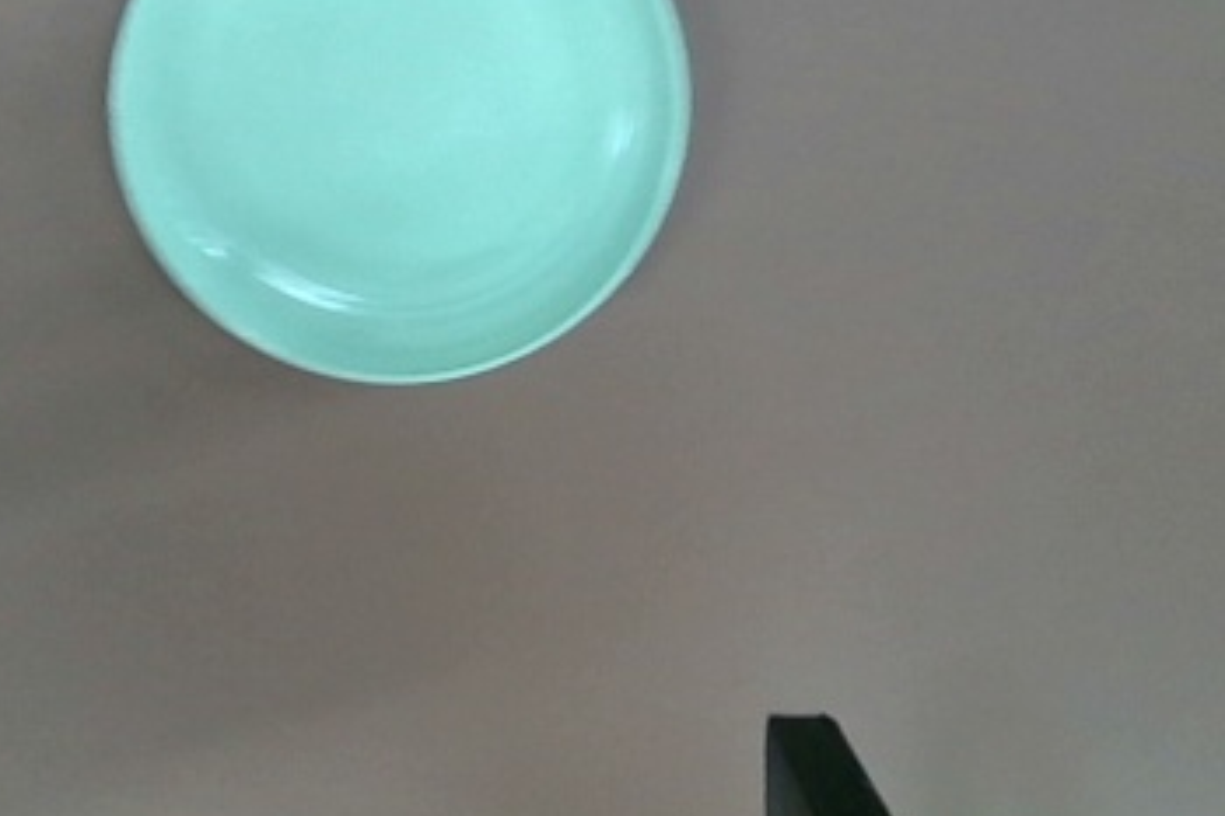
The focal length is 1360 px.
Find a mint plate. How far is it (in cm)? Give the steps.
Pixel: (400, 99)
Edges: (106, 103), (691, 103)
Apparent span = 691 - 106 = 585 px
Physical span ≈ 20.1 cm
Distance = focal length * physical span / apparent span = 1360 * 20.1 / 585 = 46.7 cm
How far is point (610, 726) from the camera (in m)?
0.578
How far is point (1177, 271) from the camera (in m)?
0.528
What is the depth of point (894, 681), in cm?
57.8
